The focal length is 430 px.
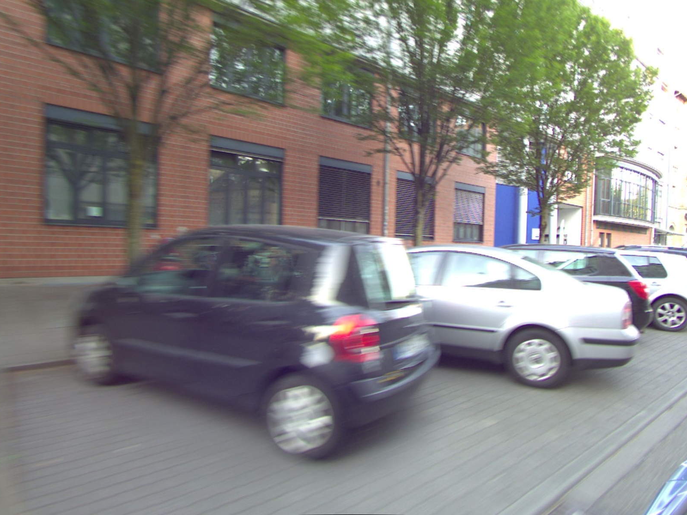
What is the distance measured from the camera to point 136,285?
12.6ft

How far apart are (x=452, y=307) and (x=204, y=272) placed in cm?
276

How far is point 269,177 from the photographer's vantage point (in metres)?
14.8

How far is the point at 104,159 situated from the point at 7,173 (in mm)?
1867

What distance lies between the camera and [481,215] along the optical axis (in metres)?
19.8

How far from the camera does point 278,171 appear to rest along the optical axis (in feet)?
43.2

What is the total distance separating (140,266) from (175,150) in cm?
800

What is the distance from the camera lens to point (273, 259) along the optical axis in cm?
329

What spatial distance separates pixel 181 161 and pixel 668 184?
43.4 meters

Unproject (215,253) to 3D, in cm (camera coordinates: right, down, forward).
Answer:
(-104, -3, 349)

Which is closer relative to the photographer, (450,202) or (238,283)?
(238,283)

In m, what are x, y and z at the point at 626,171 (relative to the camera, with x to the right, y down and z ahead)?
(19.45, -5.65, 28.78)

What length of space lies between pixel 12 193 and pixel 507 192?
2089 centimetres

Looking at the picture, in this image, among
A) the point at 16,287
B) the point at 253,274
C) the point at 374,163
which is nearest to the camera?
the point at 253,274

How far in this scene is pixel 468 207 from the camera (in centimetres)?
1908

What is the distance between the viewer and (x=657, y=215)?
33988mm

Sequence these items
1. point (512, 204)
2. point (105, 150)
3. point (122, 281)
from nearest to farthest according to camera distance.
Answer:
point (122, 281)
point (105, 150)
point (512, 204)

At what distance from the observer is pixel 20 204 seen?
912cm

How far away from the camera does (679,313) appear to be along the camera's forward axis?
7692 mm

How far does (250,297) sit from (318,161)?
11122 millimetres

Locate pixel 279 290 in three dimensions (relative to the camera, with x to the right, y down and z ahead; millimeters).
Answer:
(-471, 233, 3154)

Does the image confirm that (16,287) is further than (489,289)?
Yes

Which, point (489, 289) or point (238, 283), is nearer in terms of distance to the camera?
point (238, 283)
